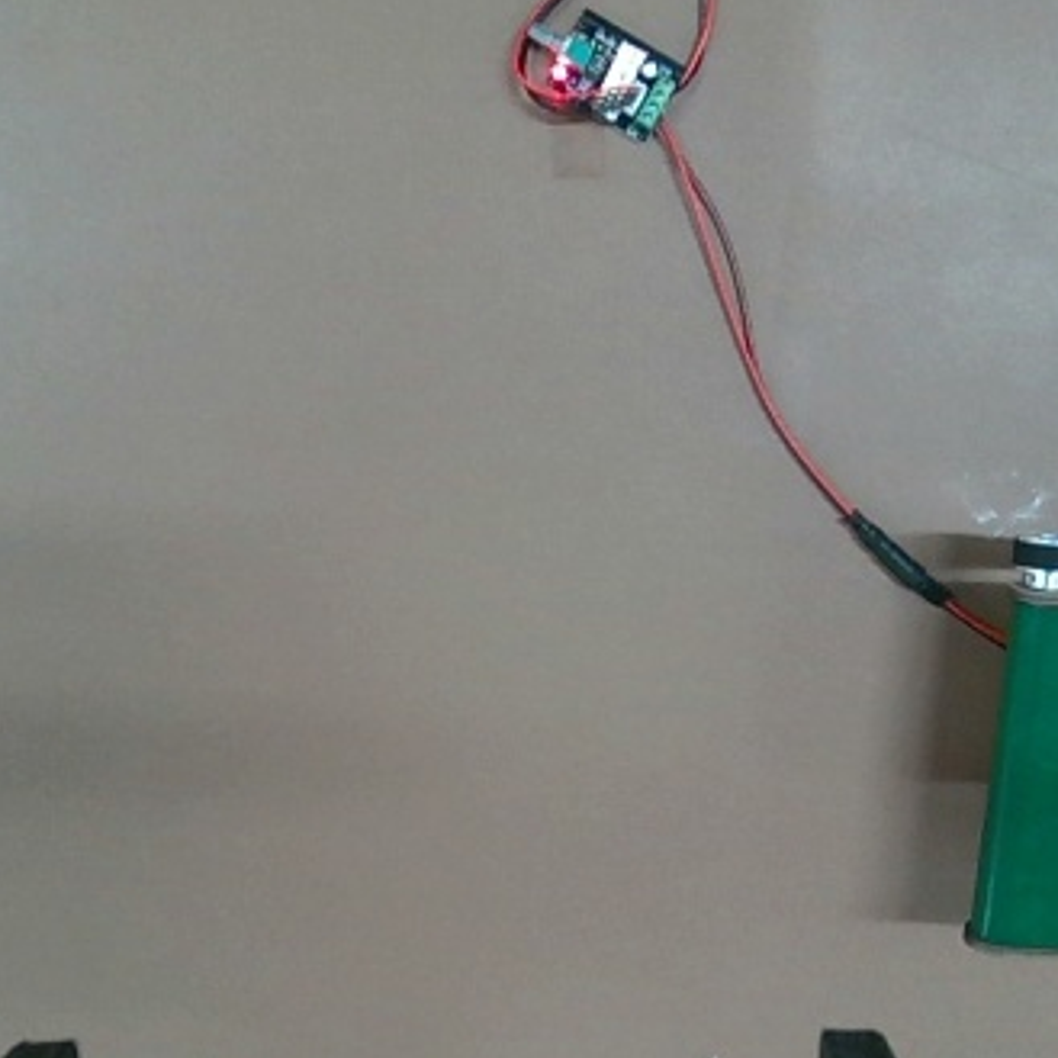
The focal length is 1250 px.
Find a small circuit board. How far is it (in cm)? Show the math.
Pixel: (609, 72)
Opposite edges: (560, 48), (668, 106)
Size in the image = √((668 − 560)² + (106 − 48)²) = 123 px
True size ≈ 5.0 cm
Distance = focal length × true size / size in the image = 1250 × 5.0 / 123 = 50.8 cm
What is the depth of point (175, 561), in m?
0.562
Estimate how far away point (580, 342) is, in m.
0.547
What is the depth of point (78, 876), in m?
0.591
